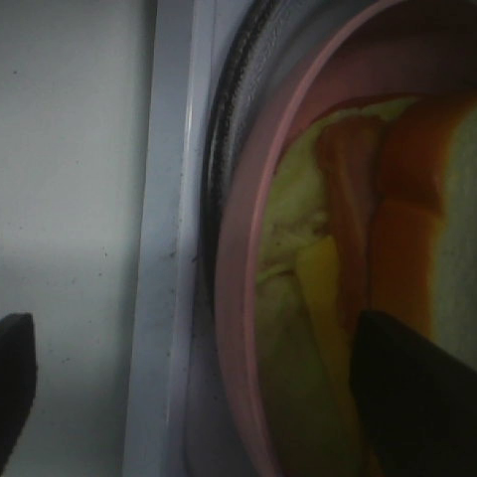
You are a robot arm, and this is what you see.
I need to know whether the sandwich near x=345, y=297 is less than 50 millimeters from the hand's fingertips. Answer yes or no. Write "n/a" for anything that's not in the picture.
No.
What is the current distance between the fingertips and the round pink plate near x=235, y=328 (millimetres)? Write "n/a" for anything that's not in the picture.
19
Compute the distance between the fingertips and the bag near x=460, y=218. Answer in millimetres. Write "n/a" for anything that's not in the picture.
n/a
